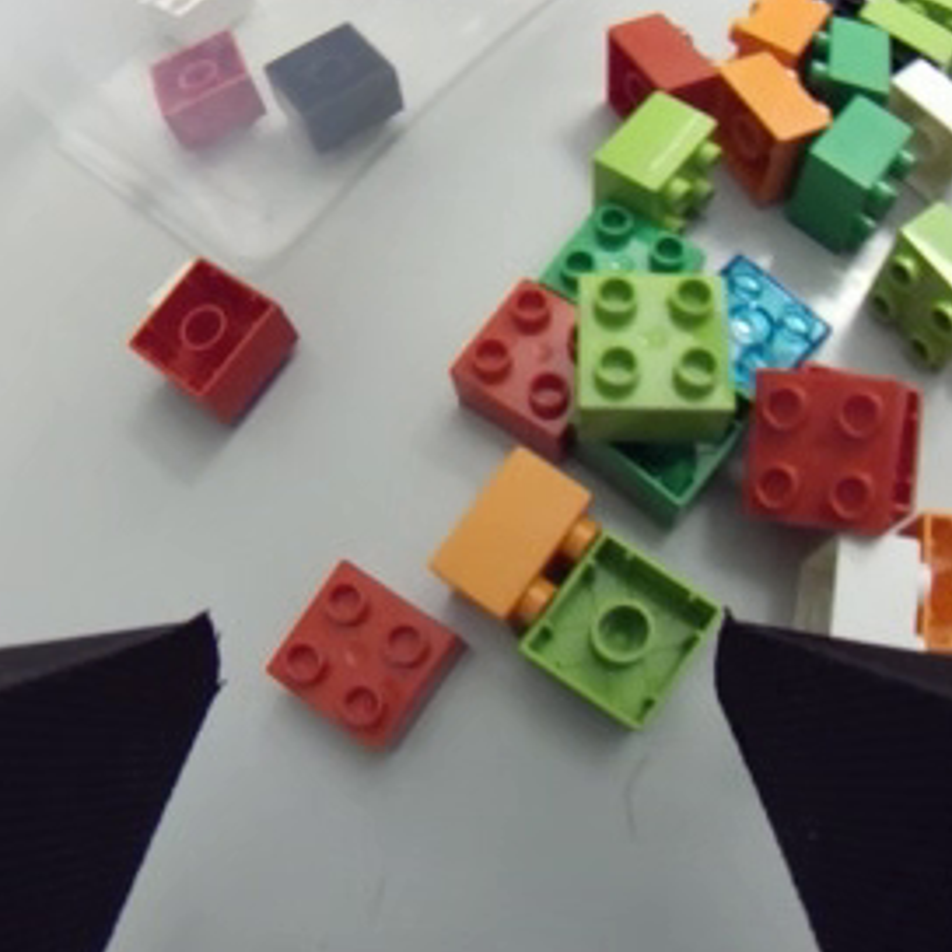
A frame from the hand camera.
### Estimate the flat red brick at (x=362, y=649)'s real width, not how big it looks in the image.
approximately 3.3cm

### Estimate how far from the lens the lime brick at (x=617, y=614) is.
approximately 16.3cm

